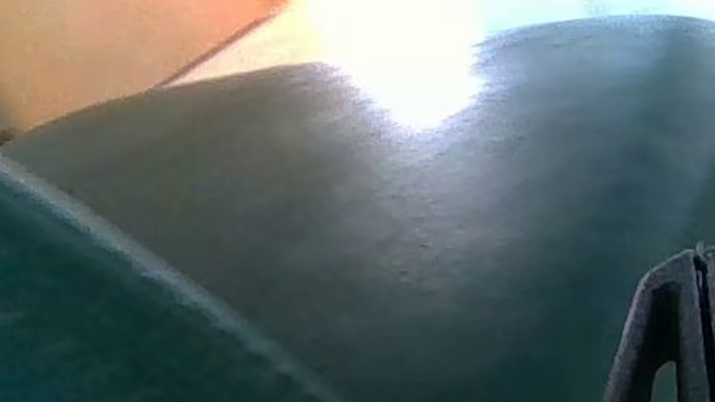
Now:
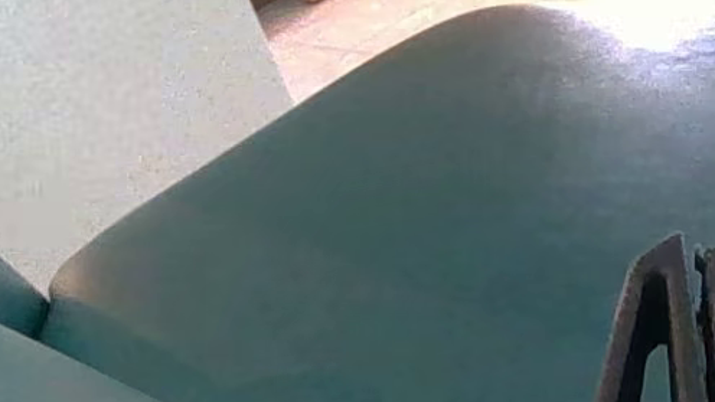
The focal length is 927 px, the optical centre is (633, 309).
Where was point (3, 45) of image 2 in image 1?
out of view
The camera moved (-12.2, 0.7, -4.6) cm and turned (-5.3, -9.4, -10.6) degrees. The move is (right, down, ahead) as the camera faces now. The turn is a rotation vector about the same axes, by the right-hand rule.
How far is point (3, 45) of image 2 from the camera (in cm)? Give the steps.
Match in image 1: out of view, so can't triangulate
Depth by eye ~ 106.3 cm
